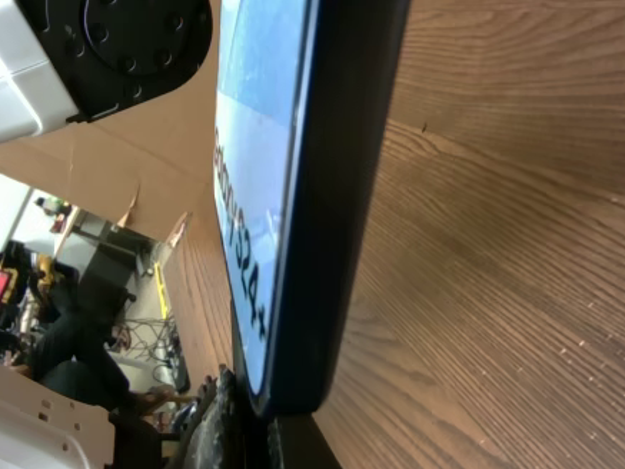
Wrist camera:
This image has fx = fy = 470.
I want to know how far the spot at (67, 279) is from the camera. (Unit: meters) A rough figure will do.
The distance from the camera to the spot at (67, 279) is 3.50 m.
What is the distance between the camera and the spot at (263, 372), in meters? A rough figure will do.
In this image, the depth of the spot at (263, 372) is roughly 0.05 m.
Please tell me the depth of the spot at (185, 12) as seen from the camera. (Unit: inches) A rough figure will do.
Relative to the camera, the spot at (185, 12) sits at a depth of 7 in.
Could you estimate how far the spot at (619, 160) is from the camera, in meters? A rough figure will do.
The spot at (619, 160) is at a depth of 0.30 m.
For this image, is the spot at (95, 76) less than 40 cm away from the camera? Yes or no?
Yes.
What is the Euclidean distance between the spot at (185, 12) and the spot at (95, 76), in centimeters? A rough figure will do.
The distance from the spot at (185, 12) to the spot at (95, 76) is 4 cm.
